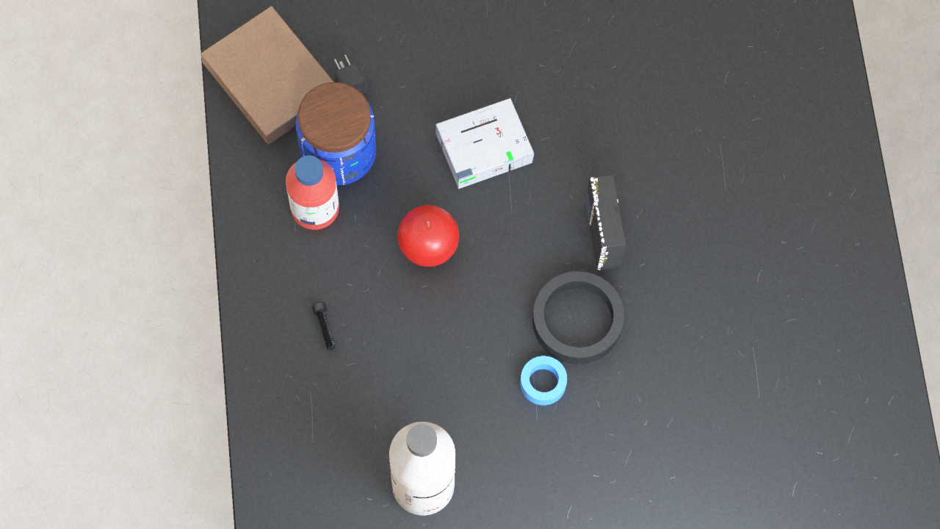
What's the range from the camera to the plug at x=351, y=76? Use a full sentence.
Answer:
Along the camera's viewing axis, the plug at x=351, y=76 is 2.30 metres out.
Measure the straight-line distance from the box at x=265, y=72 to the plug at x=351, y=76. Reply in plain English.
Answer:
Straight-line distance, the box at x=265, y=72 to the plug at x=351, y=76: 0.10 metres.
Now find how far the bolt at x=324, y=324 is from the point at x=706, y=365. Use a full sentence.
Answer:
The direct distance between the point at x=706, y=365 and the bolt at x=324, y=324 works out to 0.42 metres.
